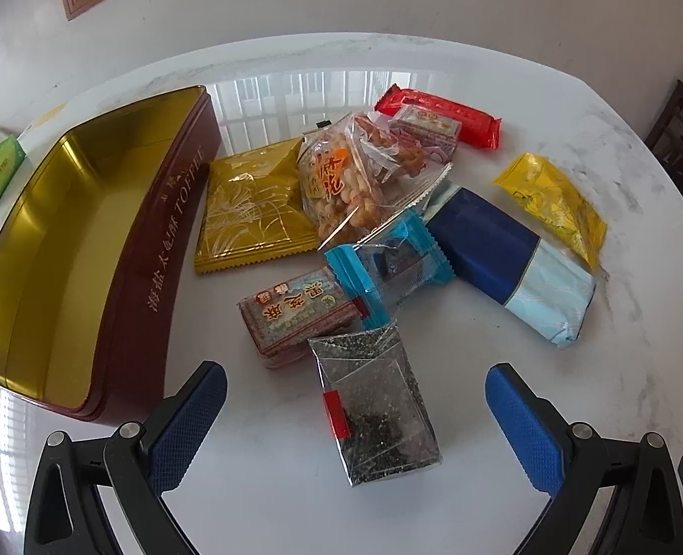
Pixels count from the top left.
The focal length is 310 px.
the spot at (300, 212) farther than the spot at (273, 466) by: 0.05 meters.
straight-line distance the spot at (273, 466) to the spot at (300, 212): 0.13 meters.
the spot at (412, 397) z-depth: 0.10 meters.
